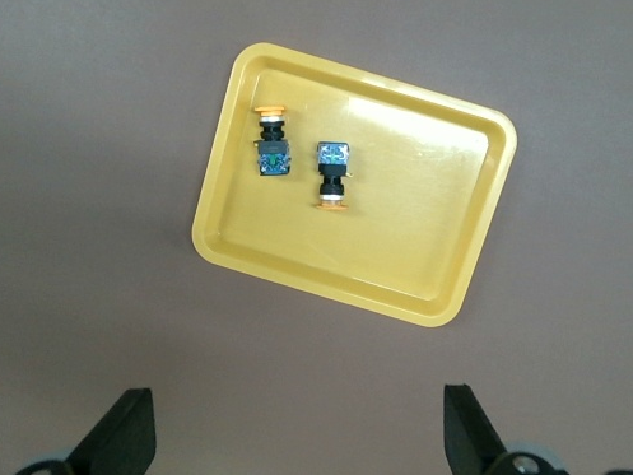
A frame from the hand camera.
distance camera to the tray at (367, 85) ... 54.7 centimeters
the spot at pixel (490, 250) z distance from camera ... 59.1 centimeters
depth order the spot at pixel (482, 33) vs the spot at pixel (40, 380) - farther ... The spot at pixel (40, 380)
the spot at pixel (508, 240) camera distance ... 58.7 centimeters
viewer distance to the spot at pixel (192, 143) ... 60.0 centimeters
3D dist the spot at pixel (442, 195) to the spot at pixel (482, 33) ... 19.1 centimeters
